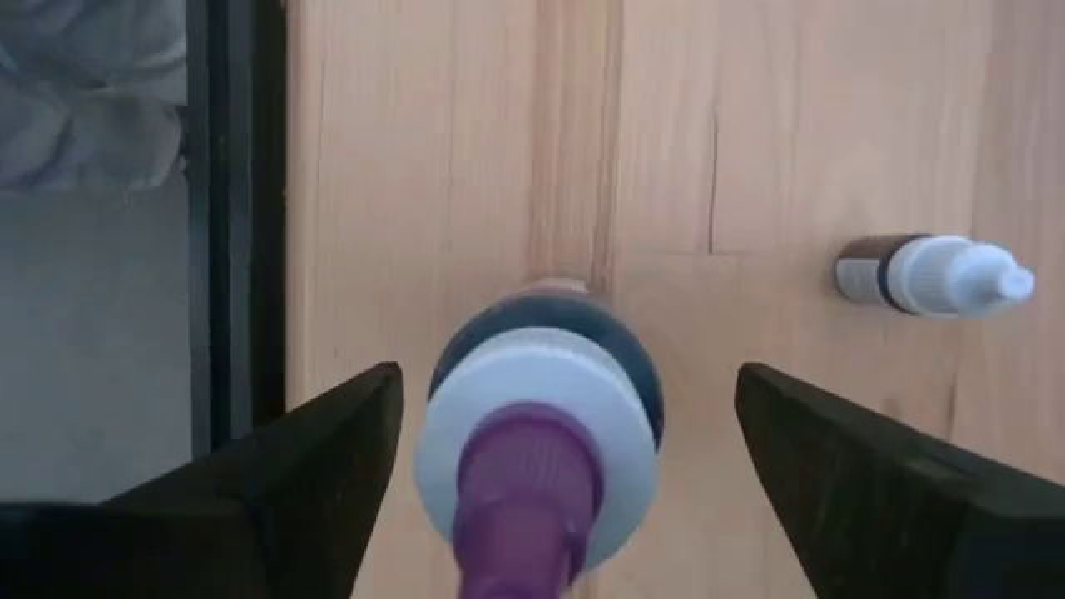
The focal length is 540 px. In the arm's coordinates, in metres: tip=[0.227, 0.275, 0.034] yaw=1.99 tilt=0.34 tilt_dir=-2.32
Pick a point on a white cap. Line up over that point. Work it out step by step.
White cap: pixel (956, 277)
Where the gripper would land: (582, 387)
Error right in the picture ≈ 0.076 m
Error up in the picture ≈ 0.022 m
Picture right, in the arm's axes = (cos(yaw), sin(yaw)) = (cos(1.99), sin(1.99)) = (-0.407, 0.913)
Picture up, in the arm's axes = (-sin(yaw), cos(yaw)) = (-0.913, -0.407)
Move = error right × picture right + error up × picture up = 0.076 × (-0.407, 0.913) + 0.022 × (-0.913, -0.407) = (-0.051, 0.060) m
Goal = tip + move = (0.227, 0.275) + (-0.051, 0.060) = (0.176, 0.335) m
Length of the move = √((-0.051)² + 0.060²) = 0.079 m
Lined up already (within 0.02 m)? 0.079 ≥ 0.02, so no
